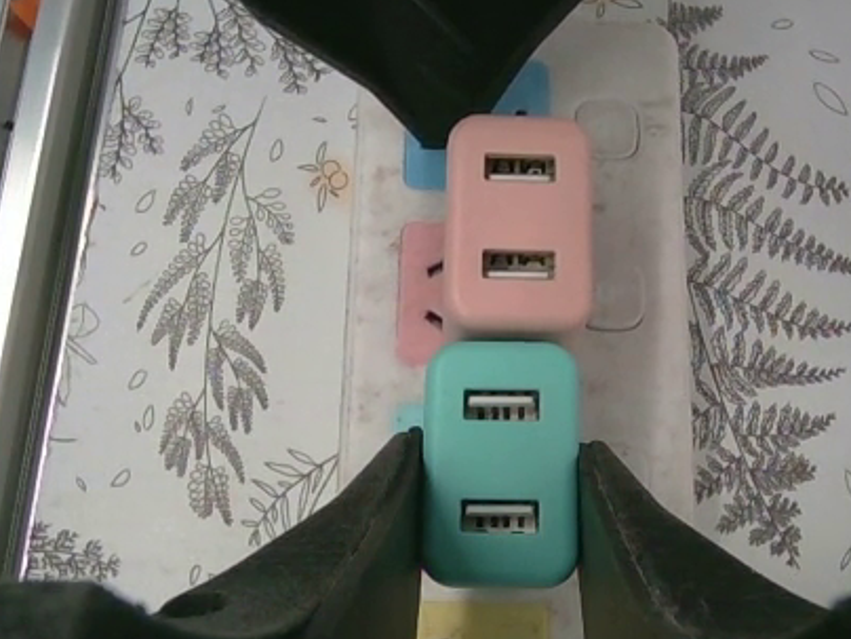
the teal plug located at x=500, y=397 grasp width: 24 mm.
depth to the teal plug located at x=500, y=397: 136 mm.
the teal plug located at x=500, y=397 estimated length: 39 mm.
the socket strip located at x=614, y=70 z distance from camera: 201 mm.
